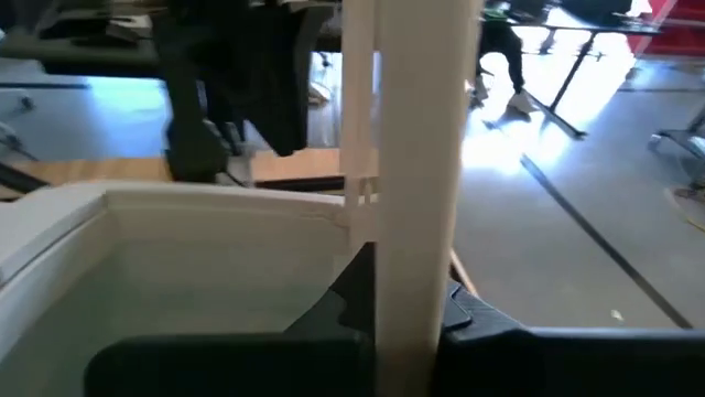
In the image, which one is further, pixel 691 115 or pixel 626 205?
pixel 691 115

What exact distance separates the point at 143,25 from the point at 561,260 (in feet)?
6.255

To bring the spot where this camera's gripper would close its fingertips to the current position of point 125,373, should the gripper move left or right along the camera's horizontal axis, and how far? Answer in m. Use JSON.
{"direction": "left", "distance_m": 0.032}

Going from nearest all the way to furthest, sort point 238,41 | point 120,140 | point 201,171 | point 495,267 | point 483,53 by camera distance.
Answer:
point 238,41 → point 201,171 → point 495,267 → point 120,140 → point 483,53

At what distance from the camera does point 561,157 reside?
2.460 m

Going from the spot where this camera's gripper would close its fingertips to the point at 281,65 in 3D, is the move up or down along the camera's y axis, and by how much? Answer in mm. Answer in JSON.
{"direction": "up", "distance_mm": 87}

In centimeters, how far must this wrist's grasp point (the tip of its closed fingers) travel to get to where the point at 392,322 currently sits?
4.7

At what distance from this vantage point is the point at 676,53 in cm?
348.4

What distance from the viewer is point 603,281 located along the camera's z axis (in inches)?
65.90

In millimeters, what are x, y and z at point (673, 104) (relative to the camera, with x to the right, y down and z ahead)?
(3000, -877, 3293)

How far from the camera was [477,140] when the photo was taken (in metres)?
2.490

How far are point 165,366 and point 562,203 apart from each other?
7.866ft

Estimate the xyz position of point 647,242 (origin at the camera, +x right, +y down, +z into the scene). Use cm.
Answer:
(161.1, 23.9, 192.6)

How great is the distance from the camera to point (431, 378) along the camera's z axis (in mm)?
63

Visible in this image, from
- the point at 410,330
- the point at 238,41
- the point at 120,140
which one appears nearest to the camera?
the point at 410,330

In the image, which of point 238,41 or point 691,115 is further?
point 691,115

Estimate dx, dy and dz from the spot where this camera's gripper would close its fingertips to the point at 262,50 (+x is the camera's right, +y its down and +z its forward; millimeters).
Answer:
(-54, -91, 64)

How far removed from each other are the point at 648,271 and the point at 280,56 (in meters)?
2.231

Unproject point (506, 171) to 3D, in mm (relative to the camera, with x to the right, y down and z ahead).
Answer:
(977, -170, 2258)

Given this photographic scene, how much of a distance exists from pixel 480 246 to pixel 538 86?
7.054 feet

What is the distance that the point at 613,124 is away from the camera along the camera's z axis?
9.592 ft

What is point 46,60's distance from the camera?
2.223 feet

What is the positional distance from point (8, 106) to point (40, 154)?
0.572 metres

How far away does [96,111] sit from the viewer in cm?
216.2

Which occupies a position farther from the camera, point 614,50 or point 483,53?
point 614,50

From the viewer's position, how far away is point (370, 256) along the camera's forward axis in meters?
0.093

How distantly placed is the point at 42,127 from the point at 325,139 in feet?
5.252
